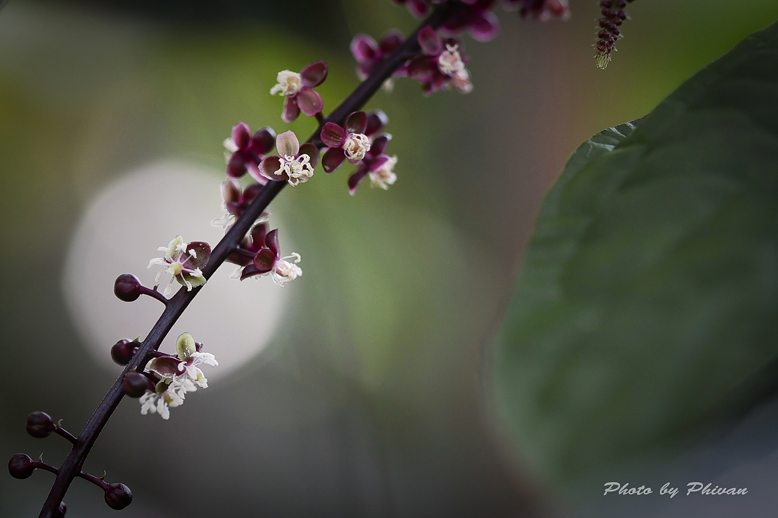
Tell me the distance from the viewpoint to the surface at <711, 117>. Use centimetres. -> 5.5 cm
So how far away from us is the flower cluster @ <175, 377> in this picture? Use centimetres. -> 6.8 cm
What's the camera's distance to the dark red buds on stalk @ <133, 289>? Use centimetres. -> 6.8 cm
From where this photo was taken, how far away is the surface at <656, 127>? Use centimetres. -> 5.7 cm
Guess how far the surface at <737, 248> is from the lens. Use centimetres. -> 5.1 cm
